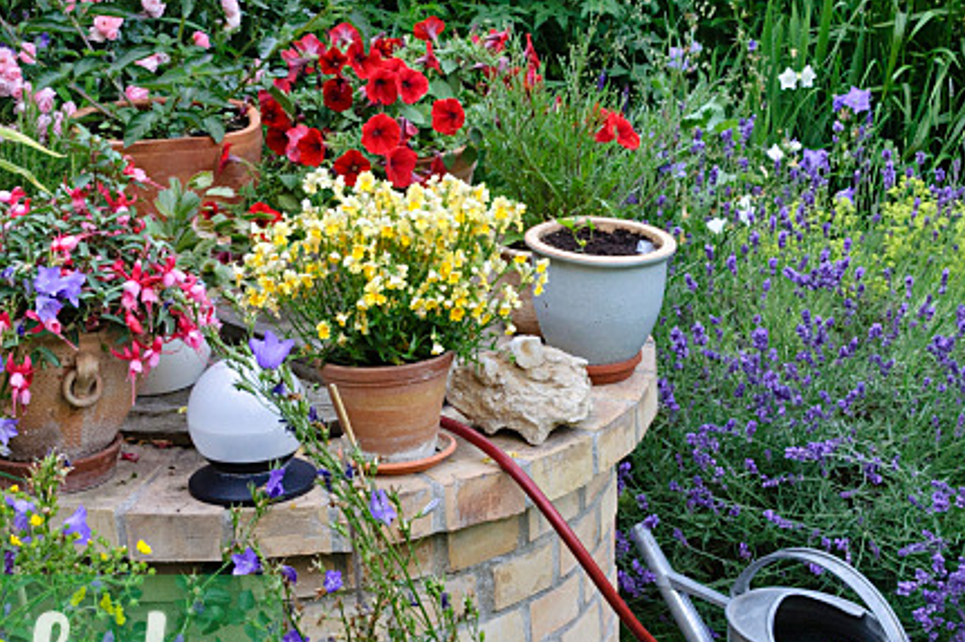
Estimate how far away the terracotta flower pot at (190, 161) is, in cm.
298.3
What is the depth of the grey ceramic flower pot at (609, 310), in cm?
269.9
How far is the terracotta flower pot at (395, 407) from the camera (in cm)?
225.2
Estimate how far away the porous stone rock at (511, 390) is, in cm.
248.0
